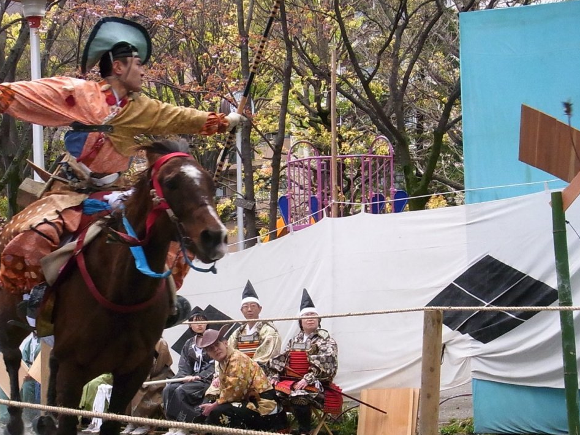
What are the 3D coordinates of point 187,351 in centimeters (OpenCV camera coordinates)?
(-102, 133, 921)

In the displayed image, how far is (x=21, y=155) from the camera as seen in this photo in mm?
13880

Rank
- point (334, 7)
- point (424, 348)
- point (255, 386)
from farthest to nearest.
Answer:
point (334, 7)
point (255, 386)
point (424, 348)

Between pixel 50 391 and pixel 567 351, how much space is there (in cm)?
342

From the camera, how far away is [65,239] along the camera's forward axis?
17.6ft

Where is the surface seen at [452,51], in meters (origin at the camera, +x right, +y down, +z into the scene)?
(3.21, -3.28, 18.74)

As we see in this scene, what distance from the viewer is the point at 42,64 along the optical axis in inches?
620

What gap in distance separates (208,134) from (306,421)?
3.50 m

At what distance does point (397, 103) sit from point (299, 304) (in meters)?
6.08

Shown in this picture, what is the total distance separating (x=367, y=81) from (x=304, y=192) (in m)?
2.00

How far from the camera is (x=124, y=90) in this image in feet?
17.7

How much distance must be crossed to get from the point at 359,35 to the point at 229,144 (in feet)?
44.0

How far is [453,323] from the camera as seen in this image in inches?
324

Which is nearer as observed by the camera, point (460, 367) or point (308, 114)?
point (460, 367)

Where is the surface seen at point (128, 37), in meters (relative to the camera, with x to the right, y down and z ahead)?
(-0.93, -1.04, 5.35)

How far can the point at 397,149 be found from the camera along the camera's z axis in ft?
49.4

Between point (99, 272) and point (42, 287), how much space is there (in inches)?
19.3

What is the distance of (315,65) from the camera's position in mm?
16939

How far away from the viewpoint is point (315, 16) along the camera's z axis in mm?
15196

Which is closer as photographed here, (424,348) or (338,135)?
(424,348)

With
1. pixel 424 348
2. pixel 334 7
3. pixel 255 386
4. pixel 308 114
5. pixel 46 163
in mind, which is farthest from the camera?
pixel 308 114

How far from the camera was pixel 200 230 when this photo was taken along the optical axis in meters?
4.07

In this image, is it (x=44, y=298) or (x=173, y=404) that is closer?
(x=44, y=298)
